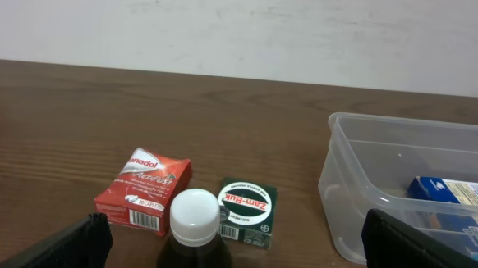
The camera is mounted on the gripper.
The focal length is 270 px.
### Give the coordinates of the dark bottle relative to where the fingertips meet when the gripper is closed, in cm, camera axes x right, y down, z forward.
[-2.1, 4.5, 6.9]

